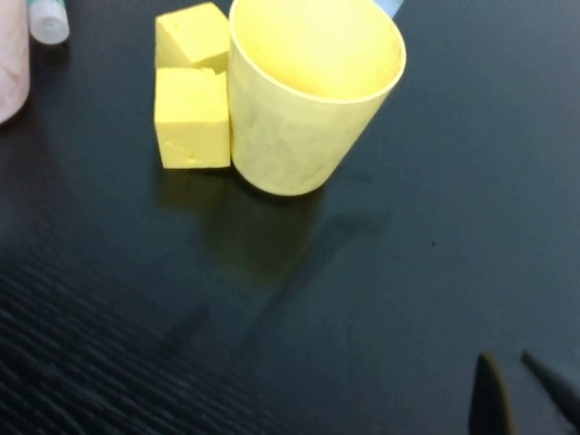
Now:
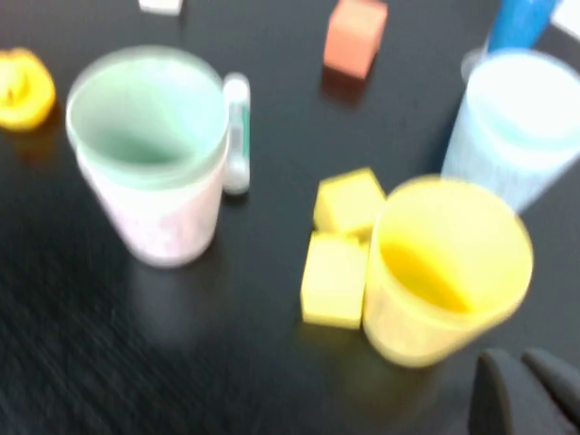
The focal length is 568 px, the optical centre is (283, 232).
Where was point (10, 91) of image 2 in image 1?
out of view
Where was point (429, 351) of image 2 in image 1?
[309, 172]
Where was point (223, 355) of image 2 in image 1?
[72, 219]
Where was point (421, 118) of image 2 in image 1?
out of view
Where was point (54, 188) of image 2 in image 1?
out of view
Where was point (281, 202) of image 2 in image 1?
[115, 52]
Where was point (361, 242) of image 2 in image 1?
[217, 72]
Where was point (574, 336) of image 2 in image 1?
[441, 155]
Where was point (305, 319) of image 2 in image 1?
[166, 171]
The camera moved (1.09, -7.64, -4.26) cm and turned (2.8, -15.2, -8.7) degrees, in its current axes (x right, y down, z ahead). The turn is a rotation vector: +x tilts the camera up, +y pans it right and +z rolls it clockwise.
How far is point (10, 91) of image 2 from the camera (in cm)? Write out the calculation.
Match in image 1: out of view, so can't triangulate
Depth ~ 38.8 cm
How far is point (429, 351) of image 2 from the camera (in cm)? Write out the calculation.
Match in image 1: (309, 172)
Lens distortion: small
With the camera's turn undone = (309, 172) rotated by (-2.8, 15.2, 8.7) degrees = (472, 214)
Disparity in y = 214 - 351 = -137 px
Pixels from centre = 214 - 232 = -18 px
Depth = (focal length * move down - pixels from centre * move ahead) / disparity = (568 * (-7.64) - (-18) * (-4.26)) / (-137) = (-4339.52 - 76.68) / (-137) = -4416.2 / (-137) = 32.2 cm
